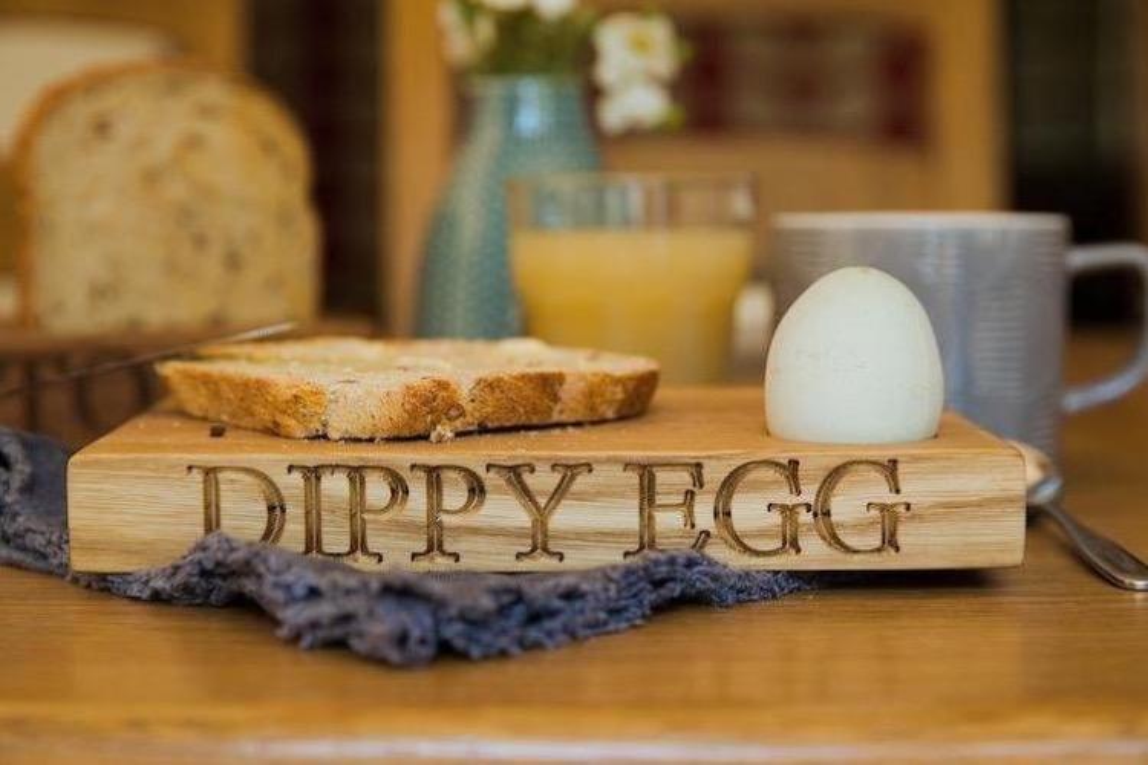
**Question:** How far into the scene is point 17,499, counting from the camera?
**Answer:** 24.9 in

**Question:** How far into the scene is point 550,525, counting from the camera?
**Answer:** 22.9 in

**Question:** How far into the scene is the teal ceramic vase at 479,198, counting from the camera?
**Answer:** 37.2 in

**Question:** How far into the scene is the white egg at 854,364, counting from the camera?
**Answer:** 23.6 in

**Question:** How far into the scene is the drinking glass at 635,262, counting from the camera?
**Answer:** 33.5 in

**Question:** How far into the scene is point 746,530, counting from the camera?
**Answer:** 23.0 in

